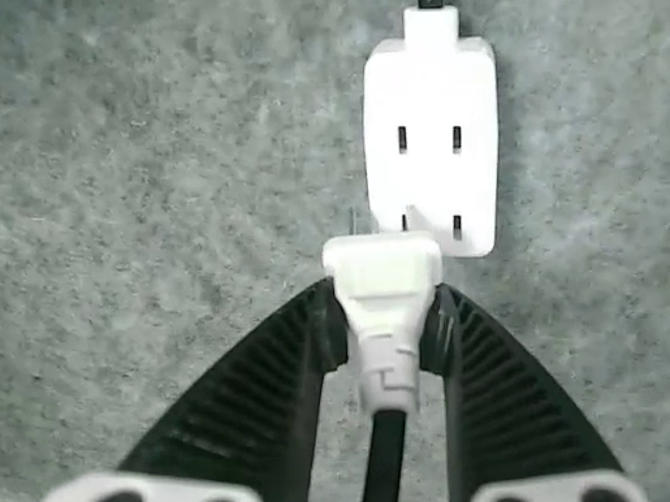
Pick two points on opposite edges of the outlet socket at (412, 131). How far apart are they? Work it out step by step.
Actual size: about 3.0 cm
Endpoints: (364, 131), (497, 131)
Size in pixels = 497 - 364 = 133 px
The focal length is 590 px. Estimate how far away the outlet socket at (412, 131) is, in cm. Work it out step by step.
Depth = focal length * actual size / size in pixels = 590 * 3.0 / 133 = 13.3 cm
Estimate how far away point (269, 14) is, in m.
0.14
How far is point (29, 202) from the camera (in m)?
0.17
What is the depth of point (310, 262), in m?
0.17
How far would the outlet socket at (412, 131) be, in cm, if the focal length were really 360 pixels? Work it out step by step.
Depth = focal length * actual size / size in pixels = 360 * 3.0 / 133 = 8.1 cm
